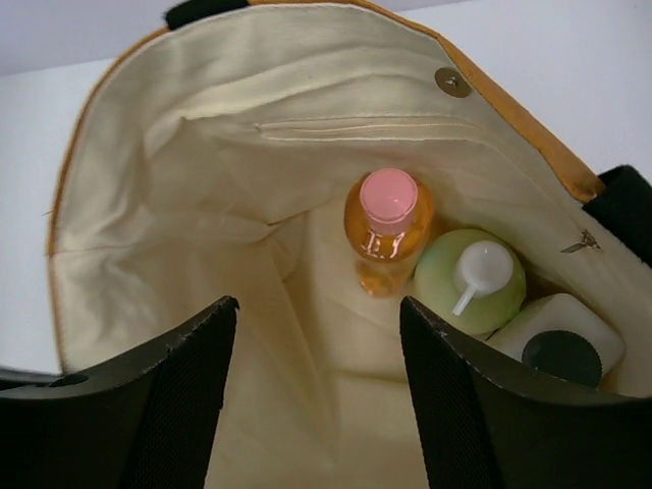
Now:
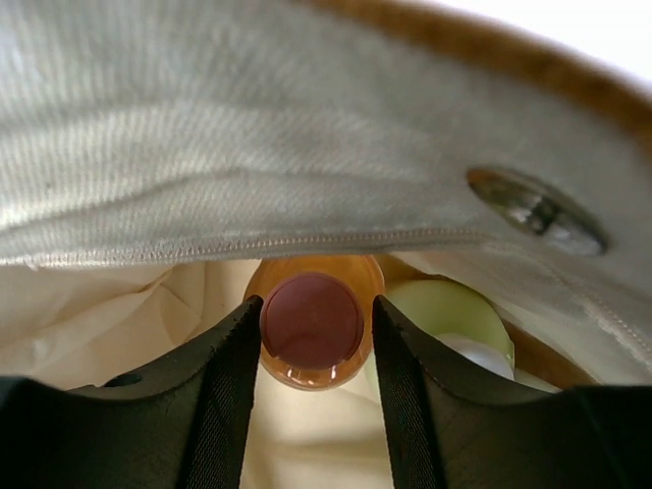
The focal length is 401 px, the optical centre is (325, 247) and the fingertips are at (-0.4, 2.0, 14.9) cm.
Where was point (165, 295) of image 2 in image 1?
[276, 248]
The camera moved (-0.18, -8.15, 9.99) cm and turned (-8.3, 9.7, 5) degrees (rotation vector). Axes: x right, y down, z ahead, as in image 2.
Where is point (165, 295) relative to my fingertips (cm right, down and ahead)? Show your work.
Same point in image 1: (276, 248)
Lens distortion: small
Corrected for the turn = (276, 248) rotated by (8.3, -9.7, -5) degrees = (202, 196)
Disparity in y = 196 - 295 = -99 px
Pixels from centre = 196 - 247 = -51 px
Depth = (focal length * move down - pixels from centre * move ahead) / disparity = (401 * (-8.15) - (-51) * 9.99) / (-99) = (-3268.15 - (-509.49)) / (-99) = -2758.66 / (-99) = 27.9 cm
Right of the camera = (x - centre x) * depth / focal length = (165 - 325) * 27.9 / 401 = -11.1 cm
Down from the camera = (y - centre y) * depth / focal length = (295 - 247) * 27.9 / 401 = 3.3 cm
From the fingertips = (right, down, depth) - fingertips = (-11.1, 3.3, 27.9) - (-0.4, 2.0, 14.9) = (-10.7, 1.3, 13.0) cm
Would closing now pinch that exact spot? no
